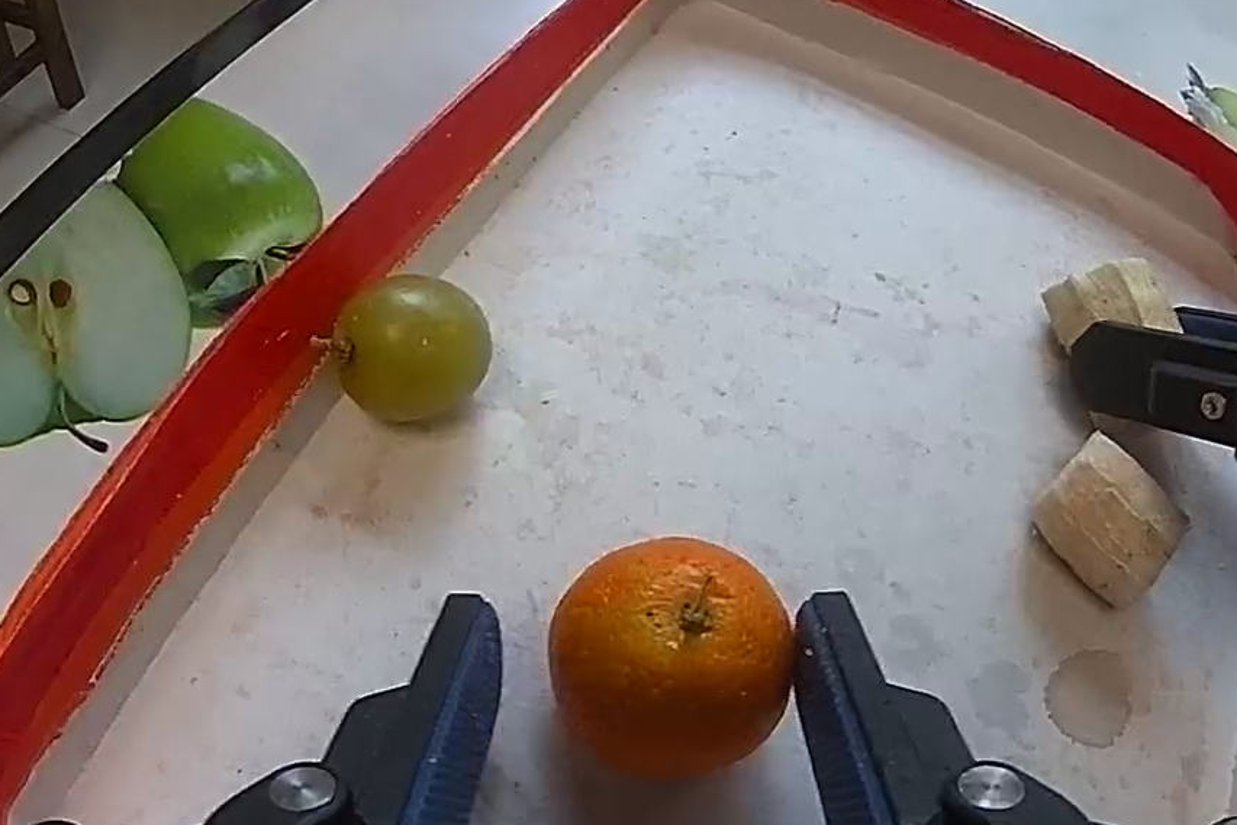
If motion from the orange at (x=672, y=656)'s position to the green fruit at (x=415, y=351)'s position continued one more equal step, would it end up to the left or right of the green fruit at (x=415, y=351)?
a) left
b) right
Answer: a
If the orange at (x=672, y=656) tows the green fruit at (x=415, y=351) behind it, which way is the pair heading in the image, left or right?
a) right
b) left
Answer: a
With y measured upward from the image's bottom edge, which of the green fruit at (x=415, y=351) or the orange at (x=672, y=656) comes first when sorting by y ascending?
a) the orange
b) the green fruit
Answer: a
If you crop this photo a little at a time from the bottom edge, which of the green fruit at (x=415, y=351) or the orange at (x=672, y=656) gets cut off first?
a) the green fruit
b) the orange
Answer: b
